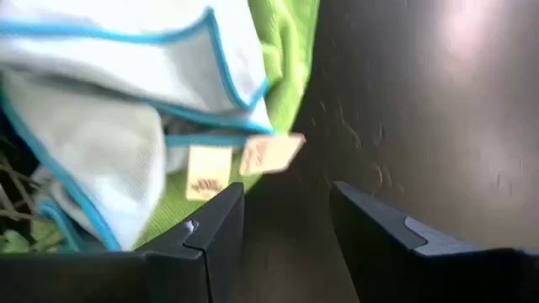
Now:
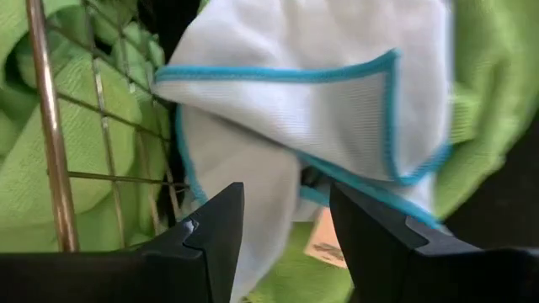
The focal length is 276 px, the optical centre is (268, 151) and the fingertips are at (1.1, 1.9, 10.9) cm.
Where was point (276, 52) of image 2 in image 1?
[110, 18]
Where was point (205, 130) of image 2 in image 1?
[47, 99]
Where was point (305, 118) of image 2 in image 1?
[154, 73]
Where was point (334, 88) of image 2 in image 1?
[172, 45]
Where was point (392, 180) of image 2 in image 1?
[238, 110]
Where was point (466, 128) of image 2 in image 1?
[276, 69]
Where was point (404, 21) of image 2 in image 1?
out of view
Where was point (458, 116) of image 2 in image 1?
[269, 61]
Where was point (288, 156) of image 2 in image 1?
[147, 110]
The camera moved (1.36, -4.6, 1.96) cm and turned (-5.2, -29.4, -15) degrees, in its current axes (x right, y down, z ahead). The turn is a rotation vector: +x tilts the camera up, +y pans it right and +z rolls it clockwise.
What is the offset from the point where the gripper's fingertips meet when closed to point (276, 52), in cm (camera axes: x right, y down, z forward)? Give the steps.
Same point in image 1: (110, 18)
Lens distortion: small
With the camera's turn undone = (110, 18) rotated by (5.2, 29.4, 15) degrees = (300, -14)
Shift in y = -14 - 52 = -66 px
Pixels from centre = -14 - 151 = -165 px
Depth = (focal length * move down - pixels from centre * move ahead) / shift = (276 * (-4.6) - (-165) * 1.96) / (-66) = (-1269.6 - (-323.4)) / (-66) = -946.2 / (-66) = 14.3 cm
Right of the camera = (x - centre x) * depth / focal length = (276 - 268) * 14.3 / 276 = 0.4 cm
Down from the camera = (y - centre y) * depth / focal length = (52 - 151) * 14.3 / 276 = -5.1 cm
Offset = (right, down, depth) - fingertips = (0.4, -5.1, 14.3) - (1.1, 1.9, 10.9) = (-0.7, -7.0, 3.4) cm
Would closing now pinch that exact spot? no
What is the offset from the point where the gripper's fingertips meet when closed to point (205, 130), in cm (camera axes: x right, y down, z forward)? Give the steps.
Same point in image 1: (47, 99)
Lens distortion: small
With the camera's turn undone = (47, 99) rotated by (5.2, 29.4, 15) degrees = (238, 56)
Shift in y = 56 - 130 = -74 px
Pixels from centre = 56 - 151 = -95 px
Depth = (focal length * move down - pixels from centre * move ahead) / shift = (276 * (-4.6) - (-95) * 1.96) / (-74) = (-1269.6 - (-186.2)) / (-74) = -1083.4 / (-74) = 14.6 cm
Right of the camera = (x - centre x) * depth / focal length = (205 - 268) * 14.6 / 276 = -3.3 cm
Down from the camera = (y - centre y) * depth / focal length = (130 - 151) * 14.6 / 276 = -1.1 cm
Offset = (right, down, depth) - fingertips = (-3.3, -1.1, 14.6) - (1.1, 1.9, 10.9) = (-4.4, -3.0, 3.7) cm
Would closing now pinch that exact spot? no
